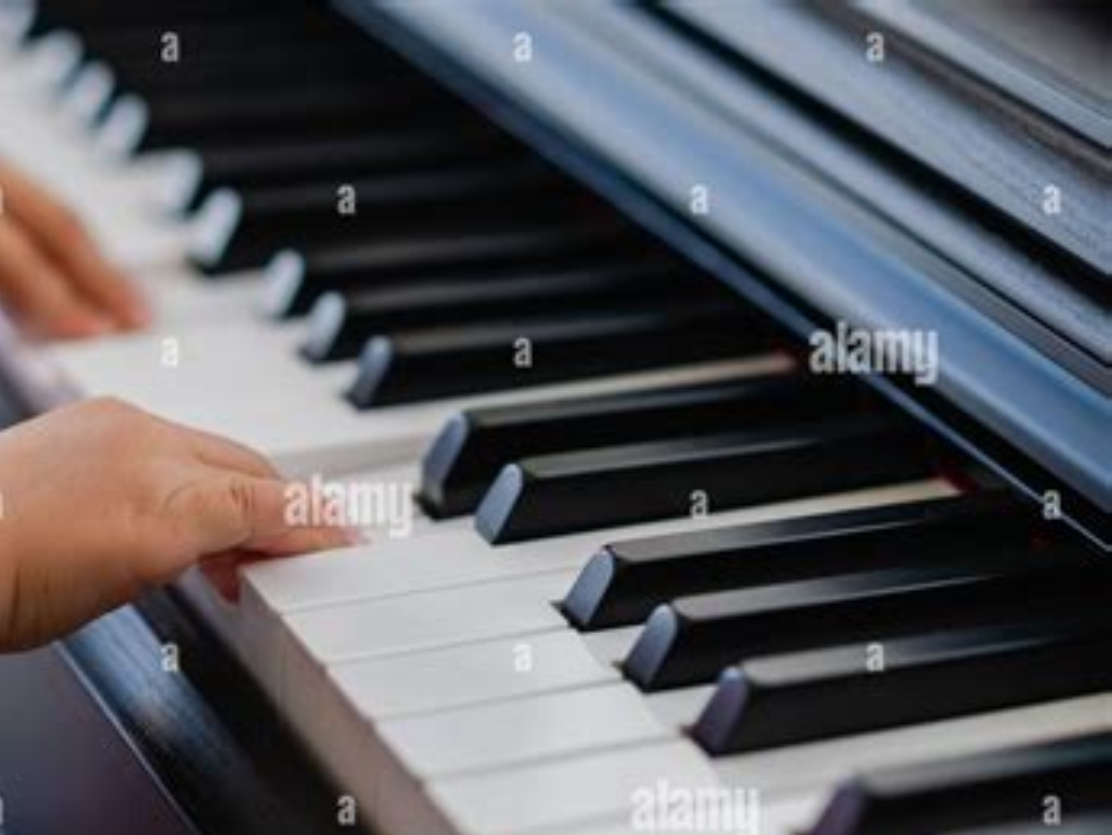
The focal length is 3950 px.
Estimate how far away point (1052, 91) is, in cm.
76.9
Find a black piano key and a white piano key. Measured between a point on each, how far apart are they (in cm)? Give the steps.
Black piano key: at (788, 552), depth ≈ 75.5 cm
White piano key: at (504, 559), depth ≈ 76.8 cm
Gap in the image plane ≈ 5.4 cm
Depth gap = 76.8 - 75.5 = 1.3 cm
Total distance = sqrt(gap in the image plane^2 + depth gap^2) = sqrt(5.4^2 + 1.3^2) = 5.6 cm
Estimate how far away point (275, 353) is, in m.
0.859
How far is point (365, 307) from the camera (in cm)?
85.7
